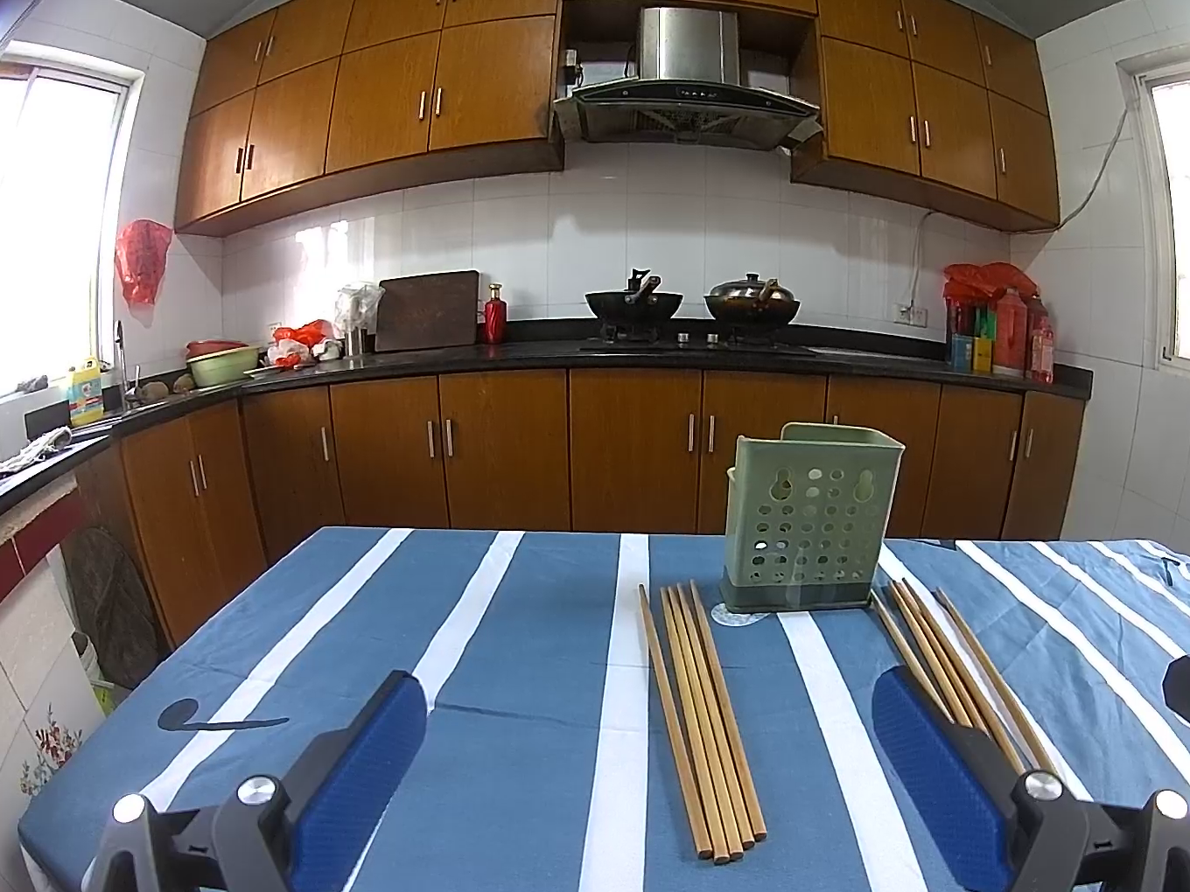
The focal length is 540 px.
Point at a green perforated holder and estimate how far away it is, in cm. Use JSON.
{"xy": [812, 495], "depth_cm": 39.0}
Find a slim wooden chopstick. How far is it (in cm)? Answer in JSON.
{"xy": [652, 637], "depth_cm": 38.2}
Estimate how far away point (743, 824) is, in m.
0.227
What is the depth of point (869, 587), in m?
0.429
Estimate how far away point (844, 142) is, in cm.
138.4
